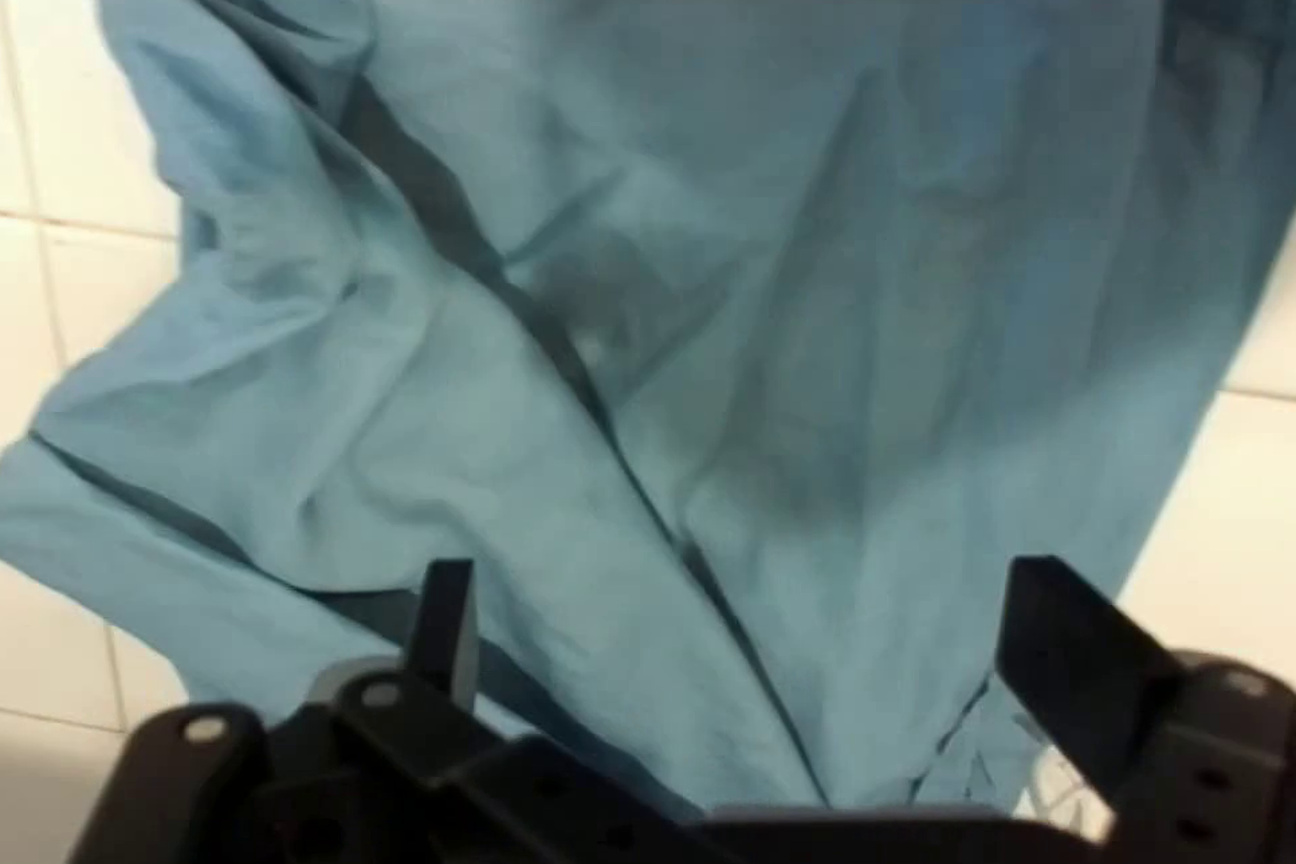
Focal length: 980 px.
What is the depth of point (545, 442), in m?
0.305
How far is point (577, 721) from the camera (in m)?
0.352
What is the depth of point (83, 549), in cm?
29.8
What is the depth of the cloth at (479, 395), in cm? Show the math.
Physical span ≈ 33.6 cm
Edge pixels: (47, 395), (1210, 395)
Span in the image = 1210 - 47 = 1163 px
Depth = focal length · physical span / span in the image = 980 · 33.6 / 1163 = 28.3 cm
